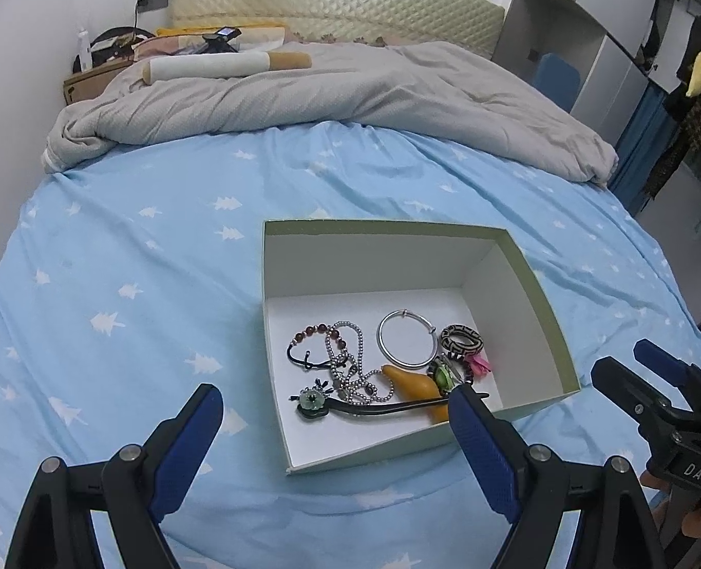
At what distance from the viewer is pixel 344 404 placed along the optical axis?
0.263 metres

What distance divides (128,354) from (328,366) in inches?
8.01

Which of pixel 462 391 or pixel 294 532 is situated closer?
pixel 462 391

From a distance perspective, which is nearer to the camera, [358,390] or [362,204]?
[358,390]

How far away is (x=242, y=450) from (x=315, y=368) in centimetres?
10.3

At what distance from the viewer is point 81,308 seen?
0.264 metres

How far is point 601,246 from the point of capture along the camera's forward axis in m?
0.574

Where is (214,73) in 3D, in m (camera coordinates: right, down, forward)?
(-0.314, -0.512, 0.582)

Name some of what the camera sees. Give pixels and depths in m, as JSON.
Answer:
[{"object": "box", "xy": [536, 315], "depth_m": 0.267}]

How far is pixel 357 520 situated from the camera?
21.0 centimetres

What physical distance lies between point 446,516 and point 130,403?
1.011 feet

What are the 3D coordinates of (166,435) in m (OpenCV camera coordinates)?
(-0.053, 0.043, 0.073)

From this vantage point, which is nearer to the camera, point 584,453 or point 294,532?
point 294,532

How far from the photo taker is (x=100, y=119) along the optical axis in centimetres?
38.8

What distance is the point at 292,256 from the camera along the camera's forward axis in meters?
0.274

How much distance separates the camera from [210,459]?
21.8 centimetres

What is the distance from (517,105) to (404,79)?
514 millimetres

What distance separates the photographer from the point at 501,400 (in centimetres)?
30.6
